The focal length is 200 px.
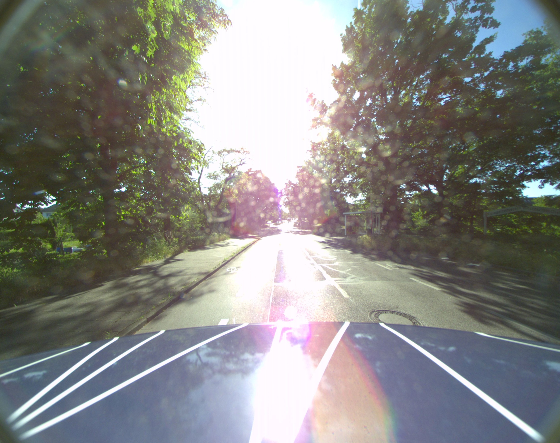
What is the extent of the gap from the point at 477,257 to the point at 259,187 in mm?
36176

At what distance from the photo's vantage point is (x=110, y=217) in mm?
7648

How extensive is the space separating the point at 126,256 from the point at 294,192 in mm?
38969

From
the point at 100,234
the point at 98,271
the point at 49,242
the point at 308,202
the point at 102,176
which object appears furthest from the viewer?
the point at 308,202

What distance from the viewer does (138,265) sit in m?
7.00

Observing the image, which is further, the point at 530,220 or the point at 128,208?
the point at 530,220

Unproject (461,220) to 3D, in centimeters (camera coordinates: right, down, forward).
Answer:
(1719, -33, 1876)

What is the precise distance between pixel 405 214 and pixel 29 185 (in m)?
37.0

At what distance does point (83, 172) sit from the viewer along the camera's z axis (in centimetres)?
626

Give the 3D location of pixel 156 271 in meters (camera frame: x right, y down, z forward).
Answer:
(-4.19, 1.62, 6.64)

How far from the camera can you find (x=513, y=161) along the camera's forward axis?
728cm

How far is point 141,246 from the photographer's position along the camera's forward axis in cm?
938

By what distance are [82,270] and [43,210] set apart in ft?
11.5

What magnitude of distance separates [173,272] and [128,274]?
1294 millimetres

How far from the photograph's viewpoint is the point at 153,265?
751 cm

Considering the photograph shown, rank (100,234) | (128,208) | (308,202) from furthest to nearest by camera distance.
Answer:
1. (308,202)
2. (128,208)
3. (100,234)

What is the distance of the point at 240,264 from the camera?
8194mm

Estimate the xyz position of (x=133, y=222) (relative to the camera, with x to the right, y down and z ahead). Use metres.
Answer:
(-7.08, -0.03, 9.44)

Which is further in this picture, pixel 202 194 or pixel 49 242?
pixel 202 194

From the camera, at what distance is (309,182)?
30.5 metres

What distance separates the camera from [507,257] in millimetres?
7374

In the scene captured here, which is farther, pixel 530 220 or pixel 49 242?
pixel 530 220

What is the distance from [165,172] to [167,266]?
11.4 feet
